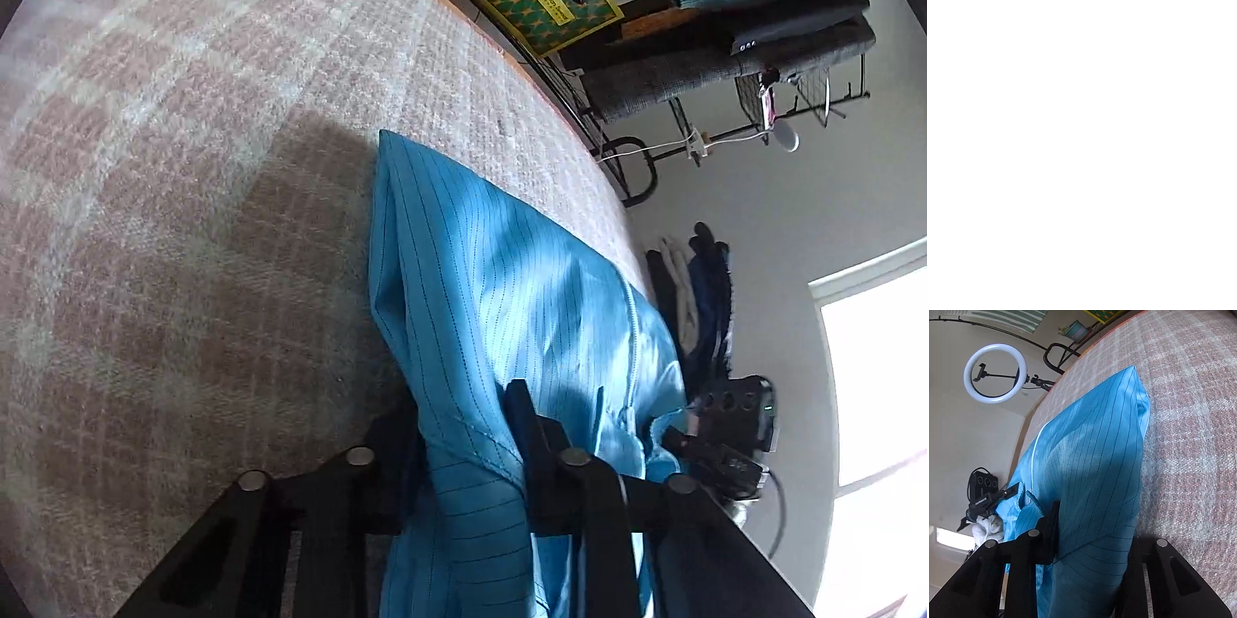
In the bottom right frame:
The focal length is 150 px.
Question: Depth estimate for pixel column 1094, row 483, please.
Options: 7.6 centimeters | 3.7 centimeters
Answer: 7.6 centimeters

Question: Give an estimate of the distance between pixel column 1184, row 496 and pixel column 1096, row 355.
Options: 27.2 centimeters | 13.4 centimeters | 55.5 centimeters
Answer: 27.2 centimeters

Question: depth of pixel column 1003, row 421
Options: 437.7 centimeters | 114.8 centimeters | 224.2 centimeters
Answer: 224.2 centimeters

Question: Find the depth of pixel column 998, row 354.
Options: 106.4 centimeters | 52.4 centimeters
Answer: 106.4 centimeters

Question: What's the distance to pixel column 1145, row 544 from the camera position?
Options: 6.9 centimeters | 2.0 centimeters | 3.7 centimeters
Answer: 6.9 centimeters

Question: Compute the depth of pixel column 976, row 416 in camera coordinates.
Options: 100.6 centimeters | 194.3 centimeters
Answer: 194.3 centimeters

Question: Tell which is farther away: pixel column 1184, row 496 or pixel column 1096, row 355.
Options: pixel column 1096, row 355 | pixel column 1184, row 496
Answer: pixel column 1096, row 355

